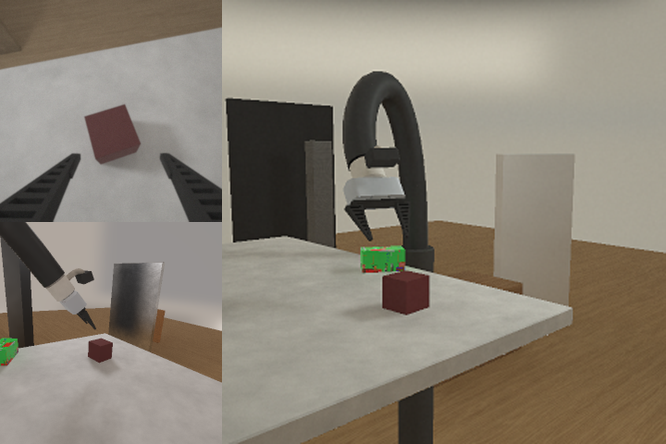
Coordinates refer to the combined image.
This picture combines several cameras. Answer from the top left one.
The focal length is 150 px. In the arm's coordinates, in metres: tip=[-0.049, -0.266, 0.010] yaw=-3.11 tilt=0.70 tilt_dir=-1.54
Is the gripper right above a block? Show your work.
Block: pixel (112, 133)
Spot straight below the gripper: (120, 168)
Gap right in the image ≈ -0.009 m
Gap up in the image ≈ 0.034 m
Image right, in the arm's axes = (cos(yaw), sin(yaw)) = (cos(-3.11), sin(-3.11)) = (-1.000, -0.032)
Image up, in the arm's axes = (-sin(yaw), cos(yaw)) = (0.032, -1.000)
Move = gap right × image right + gap up × image up = -0.009 × (-1.000, -0.032) + 0.034 × (0.032, -1.000) = (0.010, -0.034) m
Target = tip + move = (-0.049, -0.266) + (0.010, -0.034) = (-0.039, -0.300) m
Length of the move = √(0.010² + (-0.034)²) = 0.035 m
Lined up (within 0.02 m)? 0.035 ≥ 0.02, so no
